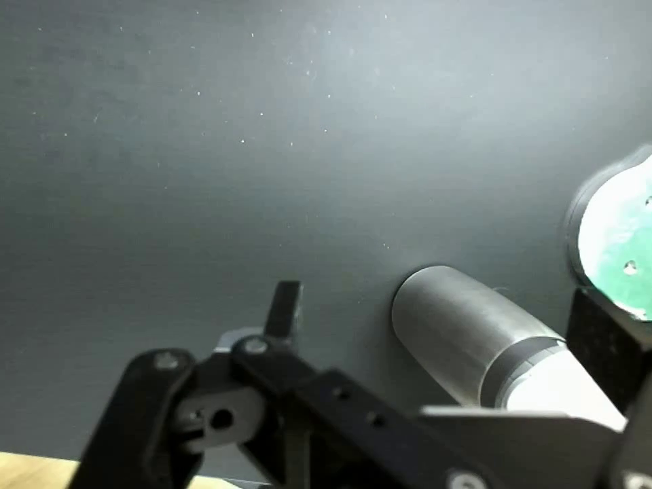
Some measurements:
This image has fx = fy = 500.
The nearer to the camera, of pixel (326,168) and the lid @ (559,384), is the lid @ (559,384).
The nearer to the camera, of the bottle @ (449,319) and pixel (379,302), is the bottle @ (449,319).
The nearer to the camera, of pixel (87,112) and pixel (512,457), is pixel (512,457).
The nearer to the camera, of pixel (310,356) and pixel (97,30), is pixel (97,30).
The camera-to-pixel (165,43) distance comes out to 438 mm.
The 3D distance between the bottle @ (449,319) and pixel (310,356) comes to 171 mm.
